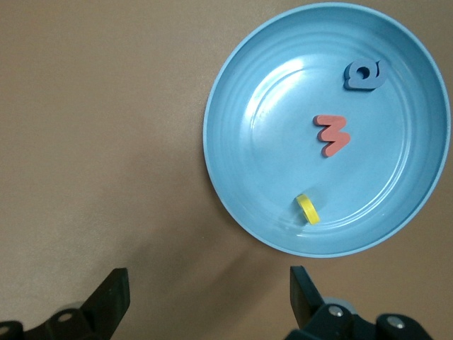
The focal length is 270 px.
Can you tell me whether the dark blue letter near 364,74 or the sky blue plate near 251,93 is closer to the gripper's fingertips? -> the sky blue plate
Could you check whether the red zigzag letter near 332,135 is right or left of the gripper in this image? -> right
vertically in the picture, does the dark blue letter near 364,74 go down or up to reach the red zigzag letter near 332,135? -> down
